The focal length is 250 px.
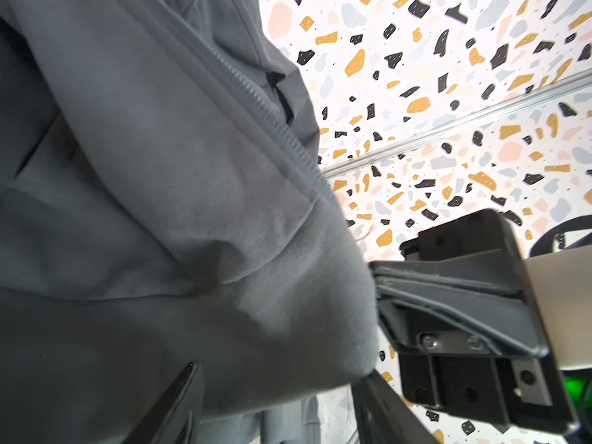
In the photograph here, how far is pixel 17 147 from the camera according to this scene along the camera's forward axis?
96 millimetres

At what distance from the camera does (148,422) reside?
60 mm

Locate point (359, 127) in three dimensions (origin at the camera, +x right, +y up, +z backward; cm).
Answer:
(19.2, 27.5, -81.2)

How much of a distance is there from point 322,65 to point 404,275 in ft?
2.118

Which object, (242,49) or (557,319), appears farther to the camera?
(242,49)

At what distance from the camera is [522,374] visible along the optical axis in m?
0.126

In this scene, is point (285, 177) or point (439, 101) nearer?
point (285, 177)

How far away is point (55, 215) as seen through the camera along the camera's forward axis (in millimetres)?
103

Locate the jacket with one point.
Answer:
(156,192)

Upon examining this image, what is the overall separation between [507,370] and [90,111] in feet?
0.697

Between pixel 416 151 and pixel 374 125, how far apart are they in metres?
0.179

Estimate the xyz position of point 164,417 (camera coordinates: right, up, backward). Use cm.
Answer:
(-3.5, -4.9, -6.1)

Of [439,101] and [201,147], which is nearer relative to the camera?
[201,147]

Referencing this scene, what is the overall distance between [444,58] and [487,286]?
72.8 cm

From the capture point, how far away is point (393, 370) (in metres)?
0.688

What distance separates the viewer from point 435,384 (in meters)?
0.139

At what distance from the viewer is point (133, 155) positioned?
8.7 centimetres

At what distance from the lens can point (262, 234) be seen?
0.090m
